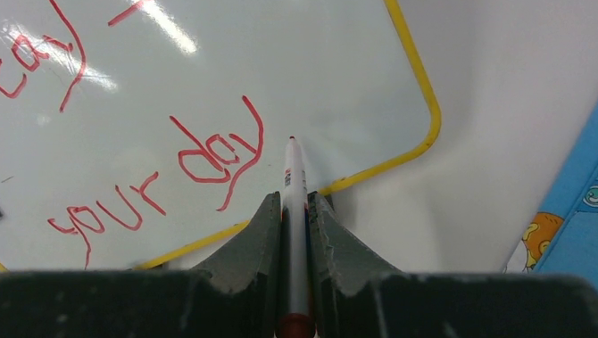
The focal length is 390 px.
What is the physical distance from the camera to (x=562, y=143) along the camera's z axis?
219mm

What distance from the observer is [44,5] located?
217 mm

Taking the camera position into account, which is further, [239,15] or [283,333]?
[239,15]

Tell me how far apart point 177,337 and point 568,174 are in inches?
9.28

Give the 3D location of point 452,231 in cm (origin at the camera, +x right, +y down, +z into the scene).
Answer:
(9.1, 3.7, 22.9)

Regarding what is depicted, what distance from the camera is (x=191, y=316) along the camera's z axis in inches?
1.48

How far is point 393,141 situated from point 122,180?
185 mm

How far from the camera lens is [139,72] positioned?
22.5cm

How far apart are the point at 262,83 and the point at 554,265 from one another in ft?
0.60

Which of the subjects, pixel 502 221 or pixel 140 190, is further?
pixel 140 190

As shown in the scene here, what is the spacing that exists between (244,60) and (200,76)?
2.8cm

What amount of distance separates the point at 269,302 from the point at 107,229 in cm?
25.3

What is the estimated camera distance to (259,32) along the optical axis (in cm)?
21.4

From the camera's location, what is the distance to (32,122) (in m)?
0.26

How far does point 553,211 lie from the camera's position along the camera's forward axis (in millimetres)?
204

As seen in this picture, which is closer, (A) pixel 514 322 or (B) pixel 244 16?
(A) pixel 514 322

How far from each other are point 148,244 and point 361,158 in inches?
6.75

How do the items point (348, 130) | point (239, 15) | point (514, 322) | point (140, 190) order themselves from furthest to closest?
point (140, 190) > point (348, 130) > point (239, 15) > point (514, 322)

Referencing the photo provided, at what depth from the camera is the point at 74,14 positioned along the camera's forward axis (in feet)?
0.70

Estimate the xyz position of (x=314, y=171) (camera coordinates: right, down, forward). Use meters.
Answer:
(0.010, 0.002, 0.254)

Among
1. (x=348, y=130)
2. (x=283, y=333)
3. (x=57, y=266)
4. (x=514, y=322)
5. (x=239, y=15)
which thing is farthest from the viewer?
(x=57, y=266)

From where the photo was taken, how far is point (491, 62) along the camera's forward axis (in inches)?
10.18

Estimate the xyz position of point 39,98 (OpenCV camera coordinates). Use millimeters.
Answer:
(-168, -46, 247)
